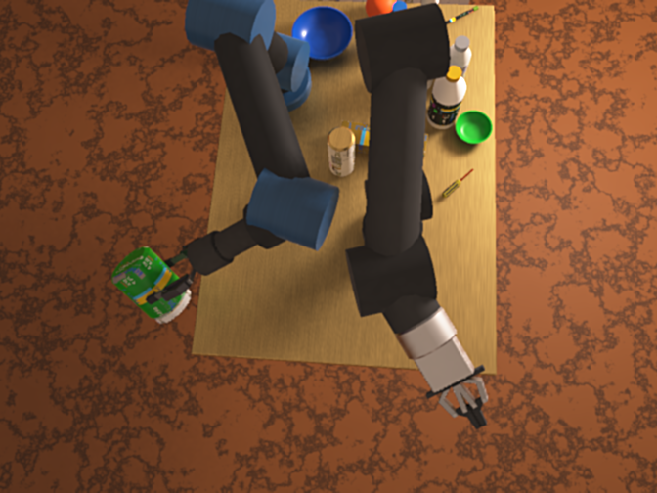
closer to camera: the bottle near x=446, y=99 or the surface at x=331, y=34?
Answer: The bottle near x=446, y=99 is nearer.
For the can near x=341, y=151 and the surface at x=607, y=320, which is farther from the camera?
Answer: The surface at x=607, y=320, by depth.
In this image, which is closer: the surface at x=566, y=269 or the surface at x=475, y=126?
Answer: That would be the surface at x=475, y=126.
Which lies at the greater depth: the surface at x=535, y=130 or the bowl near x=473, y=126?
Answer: The surface at x=535, y=130 is the farther one.
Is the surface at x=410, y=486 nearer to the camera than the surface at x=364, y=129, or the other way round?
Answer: The surface at x=364, y=129, it seems.
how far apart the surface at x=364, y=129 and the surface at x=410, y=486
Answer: They're about 1.19 m apart.
